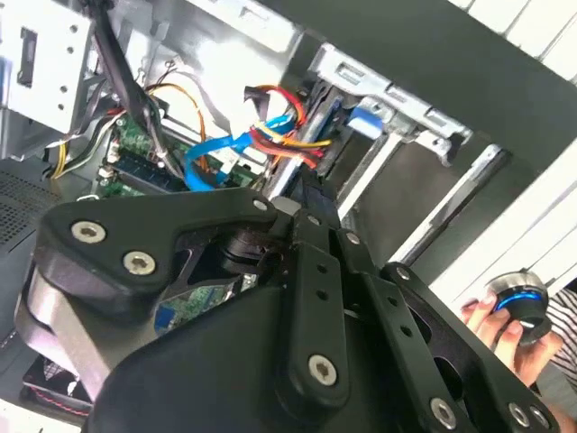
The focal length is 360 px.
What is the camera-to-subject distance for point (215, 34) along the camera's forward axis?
305mm

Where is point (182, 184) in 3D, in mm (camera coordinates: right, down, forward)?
(-103, -30, 352)

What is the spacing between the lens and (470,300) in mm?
441

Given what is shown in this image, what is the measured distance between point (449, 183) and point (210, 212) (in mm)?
141

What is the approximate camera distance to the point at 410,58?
14.7 centimetres

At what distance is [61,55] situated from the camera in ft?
0.553

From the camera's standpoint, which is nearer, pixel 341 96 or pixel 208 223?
pixel 208 223

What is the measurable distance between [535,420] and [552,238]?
39.1 cm

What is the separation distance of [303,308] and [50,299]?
4.9cm

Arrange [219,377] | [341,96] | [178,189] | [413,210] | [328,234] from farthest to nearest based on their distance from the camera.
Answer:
[178,189] > [413,210] > [341,96] > [328,234] > [219,377]

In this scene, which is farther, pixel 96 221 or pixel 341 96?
pixel 341 96

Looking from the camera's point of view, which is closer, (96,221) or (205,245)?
(96,221)

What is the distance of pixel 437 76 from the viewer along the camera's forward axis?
150 mm

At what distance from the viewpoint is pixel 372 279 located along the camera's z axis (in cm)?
10.1

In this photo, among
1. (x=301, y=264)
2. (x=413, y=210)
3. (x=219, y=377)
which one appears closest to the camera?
(x=219, y=377)

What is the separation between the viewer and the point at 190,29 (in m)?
0.304

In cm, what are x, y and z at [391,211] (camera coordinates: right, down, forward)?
(8.4, -0.3, 28.5)

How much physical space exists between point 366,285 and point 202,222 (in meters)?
0.047

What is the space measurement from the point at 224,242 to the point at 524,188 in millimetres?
151

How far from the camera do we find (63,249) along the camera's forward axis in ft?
0.209

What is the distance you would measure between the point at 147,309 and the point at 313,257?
42mm

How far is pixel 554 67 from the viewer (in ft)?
1.013

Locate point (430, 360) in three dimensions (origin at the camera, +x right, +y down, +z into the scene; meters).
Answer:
(0.031, 0.032, 0.078)
